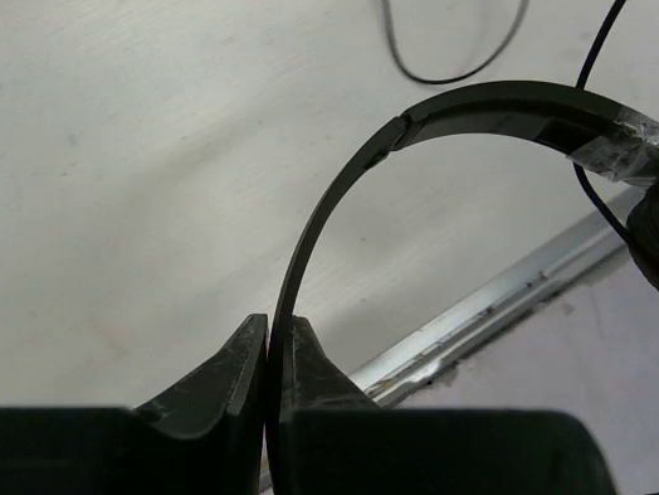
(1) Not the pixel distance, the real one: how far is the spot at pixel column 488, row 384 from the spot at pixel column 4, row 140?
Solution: Just about 33.1 cm.
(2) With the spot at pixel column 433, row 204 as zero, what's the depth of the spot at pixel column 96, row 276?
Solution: -5.2 cm, approximately.
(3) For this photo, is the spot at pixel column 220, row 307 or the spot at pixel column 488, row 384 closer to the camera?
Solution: The spot at pixel column 220, row 307, by the look of it.
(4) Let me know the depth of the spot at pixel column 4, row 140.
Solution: Maybe 25.4 cm.
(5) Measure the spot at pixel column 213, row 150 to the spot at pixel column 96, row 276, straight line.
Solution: approx 9.8 cm
